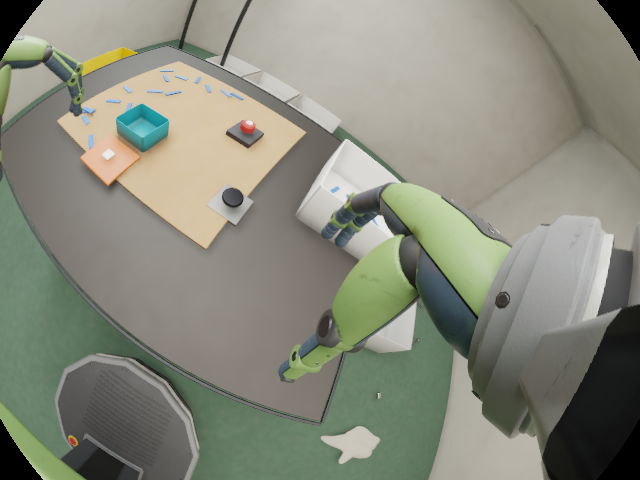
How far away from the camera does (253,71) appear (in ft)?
6.637

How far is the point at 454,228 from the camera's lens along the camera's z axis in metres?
0.063

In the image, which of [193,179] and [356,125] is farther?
[356,125]

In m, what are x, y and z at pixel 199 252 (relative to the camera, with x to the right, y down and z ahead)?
(-0.249, 0.026, 0.409)

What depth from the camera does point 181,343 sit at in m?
0.315

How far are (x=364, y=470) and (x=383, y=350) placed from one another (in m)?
0.920

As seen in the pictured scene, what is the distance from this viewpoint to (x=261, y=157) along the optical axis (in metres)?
0.603

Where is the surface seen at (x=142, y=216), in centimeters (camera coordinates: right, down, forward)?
(-38.0, -5.0, 36.4)

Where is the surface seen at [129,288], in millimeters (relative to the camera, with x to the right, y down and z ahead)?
(-357, 91, 298)

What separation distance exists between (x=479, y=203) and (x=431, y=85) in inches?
71.04

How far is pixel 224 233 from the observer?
0.458 m

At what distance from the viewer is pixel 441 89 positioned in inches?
70.33

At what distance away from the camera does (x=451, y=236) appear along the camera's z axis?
6.2 cm

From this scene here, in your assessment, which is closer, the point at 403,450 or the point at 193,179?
the point at 193,179

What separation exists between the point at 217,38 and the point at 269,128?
9.513 ft

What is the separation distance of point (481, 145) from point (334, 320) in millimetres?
3040

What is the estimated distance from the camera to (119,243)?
1.034ft

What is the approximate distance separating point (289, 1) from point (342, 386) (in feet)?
11.882

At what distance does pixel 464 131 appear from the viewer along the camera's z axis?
2028 mm

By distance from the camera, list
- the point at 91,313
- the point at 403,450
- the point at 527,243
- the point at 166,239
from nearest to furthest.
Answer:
1. the point at 527,243
2. the point at 166,239
3. the point at 91,313
4. the point at 403,450

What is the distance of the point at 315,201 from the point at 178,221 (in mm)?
314

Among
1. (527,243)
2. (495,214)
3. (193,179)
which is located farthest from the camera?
(495,214)
